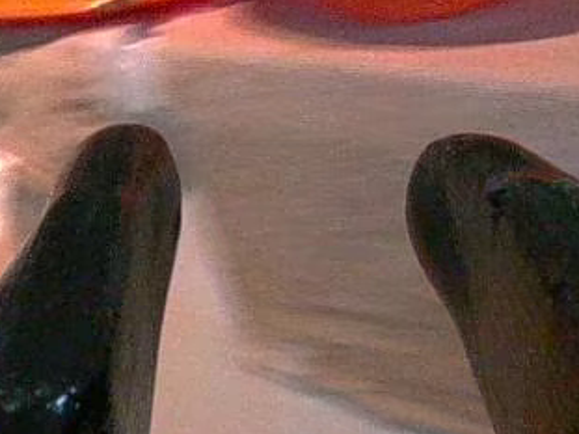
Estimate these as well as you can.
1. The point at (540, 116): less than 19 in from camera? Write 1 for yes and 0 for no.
1
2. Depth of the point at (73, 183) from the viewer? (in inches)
3 in
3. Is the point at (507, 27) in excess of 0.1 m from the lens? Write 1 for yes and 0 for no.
1
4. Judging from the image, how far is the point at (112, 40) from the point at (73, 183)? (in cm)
23 cm
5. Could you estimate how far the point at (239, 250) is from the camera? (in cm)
31 cm
